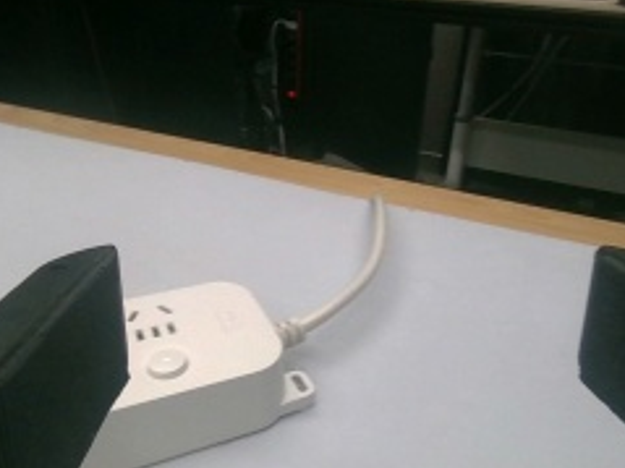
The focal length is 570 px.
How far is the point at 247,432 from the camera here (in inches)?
8.77

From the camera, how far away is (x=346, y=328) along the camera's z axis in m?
0.293

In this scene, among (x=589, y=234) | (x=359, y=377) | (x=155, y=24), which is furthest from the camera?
(x=155, y=24)

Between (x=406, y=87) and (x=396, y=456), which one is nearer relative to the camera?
(x=396, y=456)

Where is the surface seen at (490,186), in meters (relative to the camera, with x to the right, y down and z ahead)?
(0.602, -0.160, 1.955)

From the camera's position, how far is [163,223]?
1.274 ft

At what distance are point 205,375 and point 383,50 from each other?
75.43 inches

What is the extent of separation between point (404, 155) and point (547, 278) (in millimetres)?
1714

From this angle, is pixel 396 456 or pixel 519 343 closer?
pixel 396 456

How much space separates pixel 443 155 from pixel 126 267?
68.31 inches

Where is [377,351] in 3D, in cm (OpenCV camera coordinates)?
(3.1, 5.7, 27.7)

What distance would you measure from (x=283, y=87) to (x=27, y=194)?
1.807 meters

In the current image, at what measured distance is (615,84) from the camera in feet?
6.111

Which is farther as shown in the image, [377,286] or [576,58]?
[576,58]

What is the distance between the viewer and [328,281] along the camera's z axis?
33.4 cm

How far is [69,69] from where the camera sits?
1.391 metres

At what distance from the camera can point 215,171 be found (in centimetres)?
47.9

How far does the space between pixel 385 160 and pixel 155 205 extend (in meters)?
1.724

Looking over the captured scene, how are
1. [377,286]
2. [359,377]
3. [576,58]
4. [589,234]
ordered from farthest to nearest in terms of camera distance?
[576,58]
[589,234]
[377,286]
[359,377]

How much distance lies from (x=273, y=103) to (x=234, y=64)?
1.187 ft

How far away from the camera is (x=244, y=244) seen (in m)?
0.367

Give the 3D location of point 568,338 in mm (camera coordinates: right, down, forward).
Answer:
(131, 53, 294)

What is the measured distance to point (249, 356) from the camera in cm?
22.0
